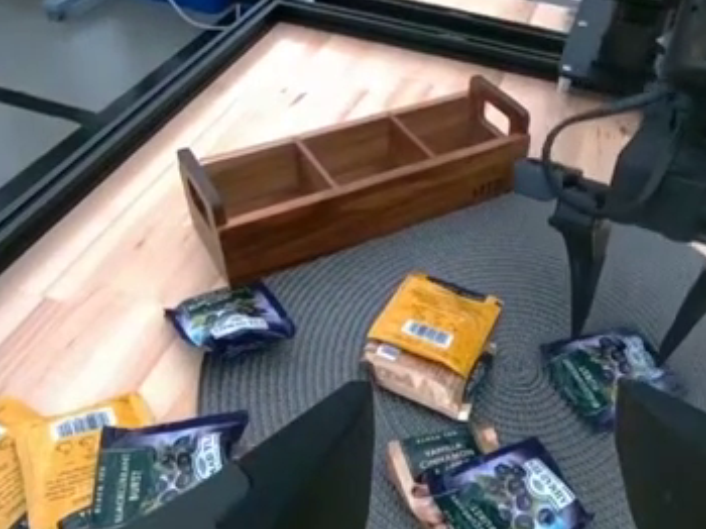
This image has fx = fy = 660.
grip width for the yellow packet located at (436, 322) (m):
0.07
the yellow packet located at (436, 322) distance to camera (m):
0.41
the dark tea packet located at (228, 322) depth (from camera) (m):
0.38
